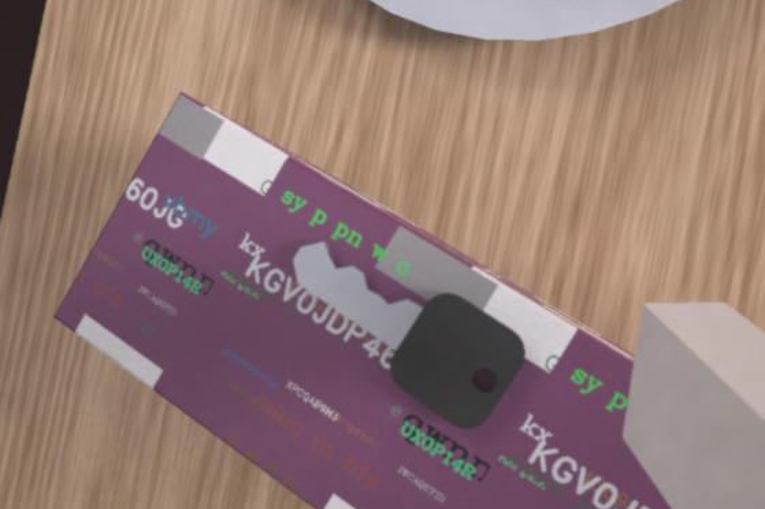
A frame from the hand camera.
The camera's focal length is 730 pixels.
For the jaws to point directly at point (x=694, y=89), the camera frame direction is up.
Distance from the fingertips to the box seen at (x=329, y=382): 3.5 cm.
The side offset from the fingertips to the key seen at (x=423, y=338) works out to 1.9 cm right.
Measured sideways from the fingers, the position of point (x=694, y=89) is 10.8 cm right.
Along the gripper's pointing direction, the key seen at (x=423, y=338) lies ahead of the fingertips by 2.6 cm.
